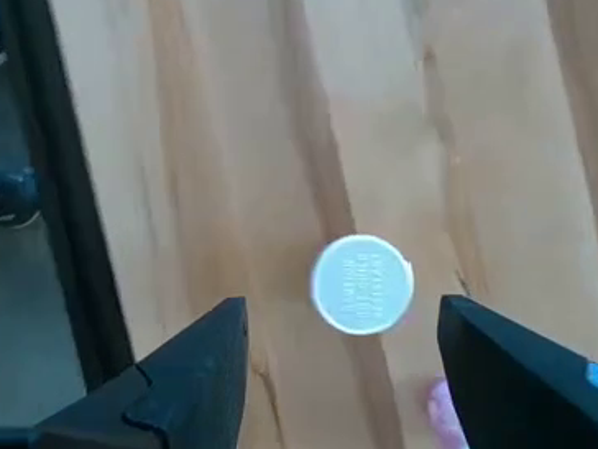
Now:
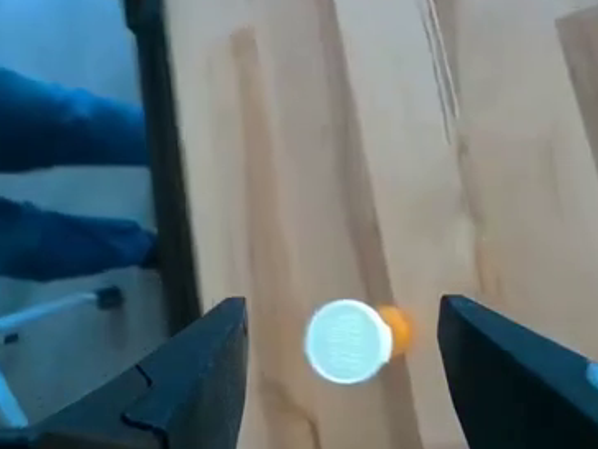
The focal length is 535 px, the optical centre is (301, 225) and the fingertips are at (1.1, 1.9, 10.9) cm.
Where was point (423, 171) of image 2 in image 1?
[384, 86]
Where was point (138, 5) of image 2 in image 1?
out of view
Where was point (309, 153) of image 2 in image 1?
[244, 56]
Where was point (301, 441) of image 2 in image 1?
[252, 399]
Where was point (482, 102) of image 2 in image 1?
[448, 8]
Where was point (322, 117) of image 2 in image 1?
[260, 13]
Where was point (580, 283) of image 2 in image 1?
[549, 207]
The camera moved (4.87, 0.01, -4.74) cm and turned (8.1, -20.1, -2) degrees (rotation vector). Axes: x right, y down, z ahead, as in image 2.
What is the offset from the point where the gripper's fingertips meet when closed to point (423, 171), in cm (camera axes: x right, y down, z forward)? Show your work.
Same point in image 1: (384, 86)
Lens distortion: small
With the camera's turn undone = (384, 86) rotated by (-8.1, 20.1, 2) degrees = (595, 159)
Shift in x = 595 - 423 = 172 px
Pixels from centre = 595 - 301 = 294 px
Depth = (focal length * move right - pixels from centre * move ahead) / shift = (535 * 4.87 - 294 * (-4.74)) / 172 = (2605.45 - (-1393.56)) / 172 = 3999.01 / 172 = 23.3 cm
Right of the camera = (x - centre x) * depth / focal length = (423 - 301) * 23.3 / 535 = 5.3 cm
Down from the camera = (y - centre y) * depth / focal length = (171 - 225) * 23.3 / 535 = -2.4 cm
From the fingertips = (right, down, depth) - fingertips = (5.3, -2.4, 23.3) - (1.1, 1.9, 10.9) = (4.2, -4.3, 12.4) cm
Between the fingers? no
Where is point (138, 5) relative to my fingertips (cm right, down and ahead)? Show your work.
Same point in image 1: out of view, so can't triangulate
Depth by eye ≈ 29.2 cm
Right of the camera = (x - centre x) * depth / focal length = (138 - 301) * 29.2 / 535 = -8.9 cm
Down from the camera = (y - centre y) * depth / focal length = (5 - 225) * 29.2 / 535 = -12.0 cm
From the fingertips = (right, down, depth) - fingertips = (-8.9, -12.0, 29.2) - (1.1, 1.9, 10.9) = (-10.0, -13.9, 18.3) cm
Between the fingers? no
